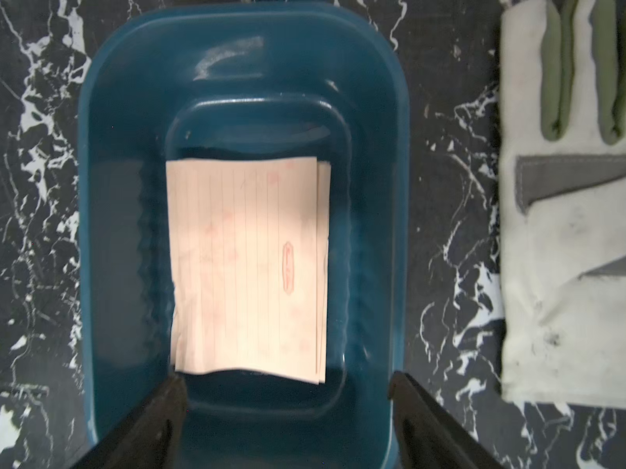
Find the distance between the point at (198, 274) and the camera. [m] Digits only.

0.178

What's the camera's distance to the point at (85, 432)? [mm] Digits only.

191

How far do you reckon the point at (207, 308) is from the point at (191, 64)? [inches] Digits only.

5.7

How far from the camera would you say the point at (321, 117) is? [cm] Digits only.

18.6

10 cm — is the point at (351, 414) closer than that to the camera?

no

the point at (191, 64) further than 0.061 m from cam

yes

